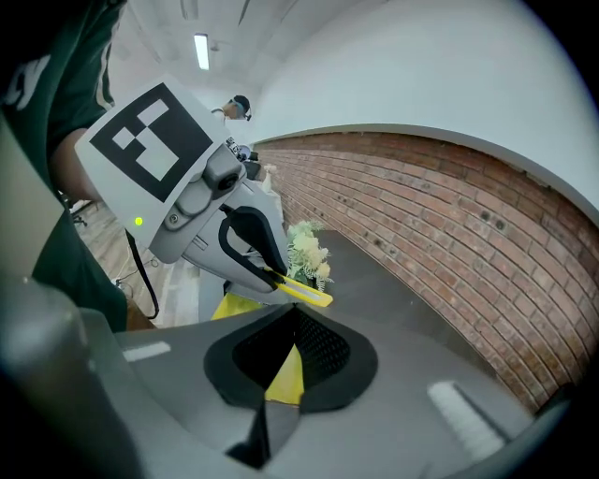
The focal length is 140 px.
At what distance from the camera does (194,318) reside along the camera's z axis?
0.819 m

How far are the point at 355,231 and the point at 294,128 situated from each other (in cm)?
121.9

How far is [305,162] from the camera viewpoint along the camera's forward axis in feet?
4.394

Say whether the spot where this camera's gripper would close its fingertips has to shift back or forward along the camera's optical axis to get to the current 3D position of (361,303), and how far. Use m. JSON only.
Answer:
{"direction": "forward", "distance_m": 0.318}

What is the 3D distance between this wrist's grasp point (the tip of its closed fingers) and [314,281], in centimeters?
27.6

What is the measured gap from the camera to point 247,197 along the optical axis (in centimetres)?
13.1

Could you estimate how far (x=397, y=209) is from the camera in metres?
0.631

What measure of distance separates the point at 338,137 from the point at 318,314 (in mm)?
1229

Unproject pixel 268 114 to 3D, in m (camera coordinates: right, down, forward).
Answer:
(-0.499, -2.076, 1.983)

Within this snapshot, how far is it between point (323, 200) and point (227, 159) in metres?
1.090

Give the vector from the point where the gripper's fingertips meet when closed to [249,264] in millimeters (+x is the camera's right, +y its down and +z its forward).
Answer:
(-39, -25, 25)

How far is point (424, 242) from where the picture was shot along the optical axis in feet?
1.698

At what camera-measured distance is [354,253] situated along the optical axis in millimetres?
746

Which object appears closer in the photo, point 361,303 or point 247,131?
point 361,303

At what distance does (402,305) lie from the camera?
44.4cm

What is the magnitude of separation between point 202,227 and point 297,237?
0.999 feet

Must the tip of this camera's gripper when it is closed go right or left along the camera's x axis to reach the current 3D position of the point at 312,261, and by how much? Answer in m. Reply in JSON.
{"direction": "right", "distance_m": 0.043}

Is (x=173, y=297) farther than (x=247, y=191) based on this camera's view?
Yes

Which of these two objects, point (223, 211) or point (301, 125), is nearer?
point (223, 211)

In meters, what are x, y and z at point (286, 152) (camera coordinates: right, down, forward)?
(-0.134, -1.069, 1.693)

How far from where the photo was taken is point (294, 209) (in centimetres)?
150.9

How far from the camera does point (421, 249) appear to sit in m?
0.527

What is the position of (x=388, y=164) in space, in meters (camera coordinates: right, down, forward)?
(0.502, -0.389, 0.650)

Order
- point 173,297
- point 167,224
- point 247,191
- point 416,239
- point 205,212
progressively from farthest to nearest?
1. point 173,297
2. point 416,239
3. point 247,191
4. point 205,212
5. point 167,224

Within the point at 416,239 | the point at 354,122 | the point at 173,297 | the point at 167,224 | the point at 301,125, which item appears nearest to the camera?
the point at 167,224

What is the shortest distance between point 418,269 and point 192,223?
0.798 metres

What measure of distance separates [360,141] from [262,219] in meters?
0.991
